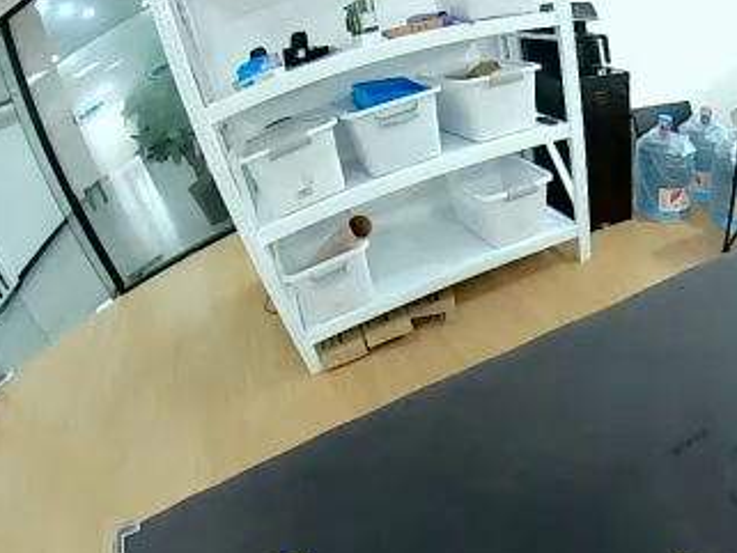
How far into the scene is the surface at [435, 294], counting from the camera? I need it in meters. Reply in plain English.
Around 1.74 m.
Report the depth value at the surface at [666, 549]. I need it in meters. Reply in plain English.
The camera is 0.24 m from the surface at [666, 549].
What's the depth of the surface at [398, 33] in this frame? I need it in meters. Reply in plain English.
Close to 1.34 m.
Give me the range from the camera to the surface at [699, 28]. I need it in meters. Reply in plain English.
It's about 1.75 m away.
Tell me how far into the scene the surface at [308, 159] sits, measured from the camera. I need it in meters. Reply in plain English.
Estimated at 1.36 m.
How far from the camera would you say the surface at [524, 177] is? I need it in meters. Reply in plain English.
1.67 m.
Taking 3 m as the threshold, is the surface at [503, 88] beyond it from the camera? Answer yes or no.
no
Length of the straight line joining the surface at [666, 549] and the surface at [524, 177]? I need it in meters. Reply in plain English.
They're about 1.57 m apart.
